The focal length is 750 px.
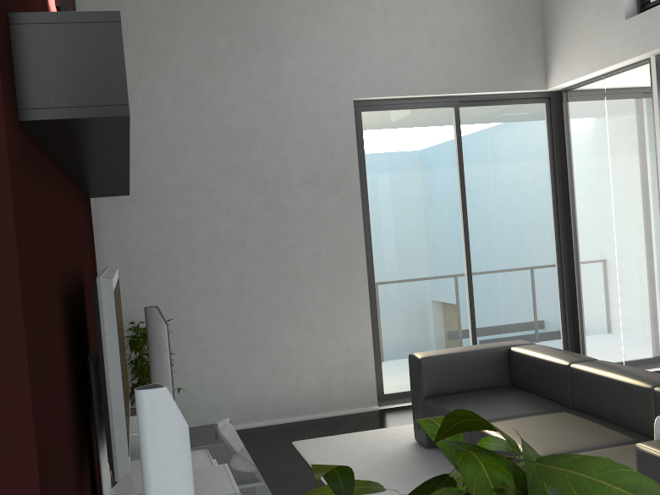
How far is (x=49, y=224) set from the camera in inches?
104

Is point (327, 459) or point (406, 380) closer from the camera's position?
point (327, 459)

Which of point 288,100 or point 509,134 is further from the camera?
point 509,134

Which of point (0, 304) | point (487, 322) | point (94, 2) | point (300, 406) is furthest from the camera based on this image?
point (487, 322)

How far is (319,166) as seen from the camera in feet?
21.0

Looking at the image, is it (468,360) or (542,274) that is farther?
(542,274)

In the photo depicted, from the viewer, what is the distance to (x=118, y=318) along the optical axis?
329 cm

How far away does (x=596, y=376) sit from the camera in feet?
14.5

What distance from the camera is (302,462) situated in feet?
17.1

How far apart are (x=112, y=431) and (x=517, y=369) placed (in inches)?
127

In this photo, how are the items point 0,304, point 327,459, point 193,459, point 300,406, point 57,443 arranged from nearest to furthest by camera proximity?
point 0,304, point 57,443, point 193,459, point 327,459, point 300,406

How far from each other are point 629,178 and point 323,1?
115 inches

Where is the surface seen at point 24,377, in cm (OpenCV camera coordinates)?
(-76, 32, 182)

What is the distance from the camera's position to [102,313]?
289 centimetres

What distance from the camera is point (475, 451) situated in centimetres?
38

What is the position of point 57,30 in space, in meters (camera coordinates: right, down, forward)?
(-0.76, -0.61, 2.08)

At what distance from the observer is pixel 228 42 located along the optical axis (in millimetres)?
6194

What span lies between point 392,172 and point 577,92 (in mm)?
1799

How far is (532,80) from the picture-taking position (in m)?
6.92

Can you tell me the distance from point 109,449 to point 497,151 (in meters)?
4.98

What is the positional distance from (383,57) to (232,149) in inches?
61.4

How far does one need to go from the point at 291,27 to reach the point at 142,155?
1657 mm

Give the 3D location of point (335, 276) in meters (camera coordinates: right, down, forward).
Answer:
(0.05, 0.25, 6.44)
